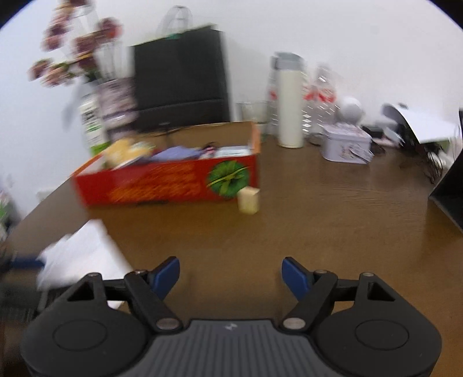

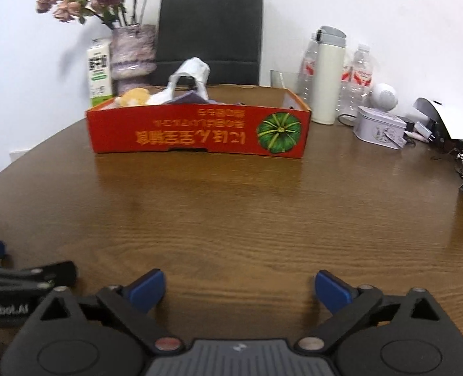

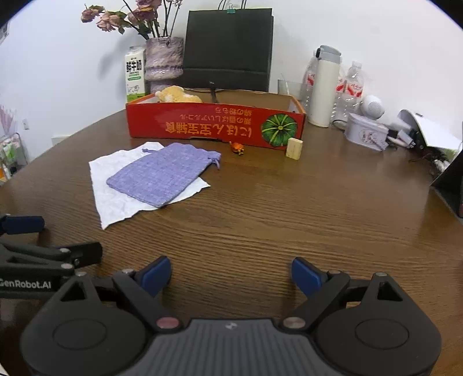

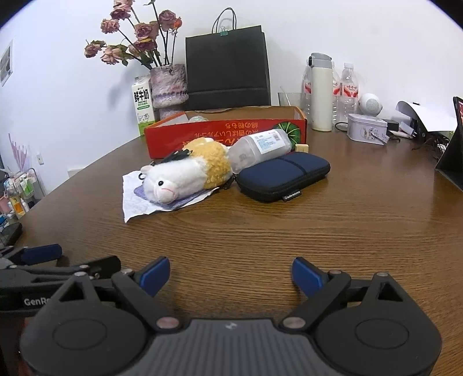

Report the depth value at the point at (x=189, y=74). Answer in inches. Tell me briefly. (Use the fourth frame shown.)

22.2 inches.

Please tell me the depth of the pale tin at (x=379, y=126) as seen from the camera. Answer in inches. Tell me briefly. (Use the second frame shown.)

That's 16.2 inches.

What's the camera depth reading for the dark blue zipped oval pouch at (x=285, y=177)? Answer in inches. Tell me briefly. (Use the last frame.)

About 9.9 inches.

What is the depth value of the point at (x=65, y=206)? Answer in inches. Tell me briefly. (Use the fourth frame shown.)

I'd say 11.8 inches.

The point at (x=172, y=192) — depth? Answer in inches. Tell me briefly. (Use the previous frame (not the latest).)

Looks like 8.8 inches.

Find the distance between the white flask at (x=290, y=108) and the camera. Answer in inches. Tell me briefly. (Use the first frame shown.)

Roughly 16.9 inches from the viewpoint.

